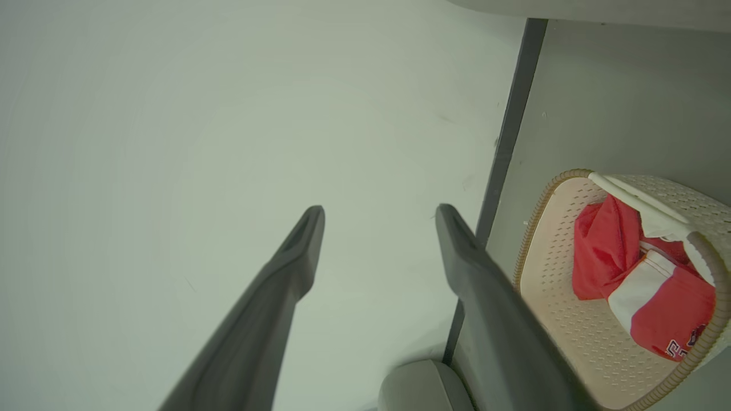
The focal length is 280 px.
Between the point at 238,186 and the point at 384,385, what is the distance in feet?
3.244

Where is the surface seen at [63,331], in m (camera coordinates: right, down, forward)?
(-0.761, 0.319, 0.662)

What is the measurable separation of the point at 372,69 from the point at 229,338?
52.0 cm

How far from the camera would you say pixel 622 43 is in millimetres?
399

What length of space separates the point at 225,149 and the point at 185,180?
0.326 ft

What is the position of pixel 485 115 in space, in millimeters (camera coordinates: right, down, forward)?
(257, -194, 609)

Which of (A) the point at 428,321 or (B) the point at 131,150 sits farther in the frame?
(A) the point at 428,321

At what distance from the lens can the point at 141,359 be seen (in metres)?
0.795

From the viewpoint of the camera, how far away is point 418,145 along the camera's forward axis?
2.021 feet

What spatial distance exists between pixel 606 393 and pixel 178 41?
785 mm

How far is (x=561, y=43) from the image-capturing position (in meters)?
0.505

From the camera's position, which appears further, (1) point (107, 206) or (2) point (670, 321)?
(1) point (107, 206)

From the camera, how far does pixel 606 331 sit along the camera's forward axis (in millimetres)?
435

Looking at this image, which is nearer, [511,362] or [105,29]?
[511,362]

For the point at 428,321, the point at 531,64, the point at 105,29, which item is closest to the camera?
the point at 105,29

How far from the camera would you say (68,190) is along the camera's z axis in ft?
1.586

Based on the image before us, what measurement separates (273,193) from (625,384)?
66.0cm

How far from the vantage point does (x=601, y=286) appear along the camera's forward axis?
40.2cm

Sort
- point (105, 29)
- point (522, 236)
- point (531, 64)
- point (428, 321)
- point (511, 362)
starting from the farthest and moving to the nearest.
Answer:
1. point (428, 321)
2. point (522, 236)
3. point (531, 64)
4. point (105, 29)
5. point (511, 362)

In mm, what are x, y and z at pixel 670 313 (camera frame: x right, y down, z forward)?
(336, 120, 296)

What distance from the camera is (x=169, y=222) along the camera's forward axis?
1.885ft

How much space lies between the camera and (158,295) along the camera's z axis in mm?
678

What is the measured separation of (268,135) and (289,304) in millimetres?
511
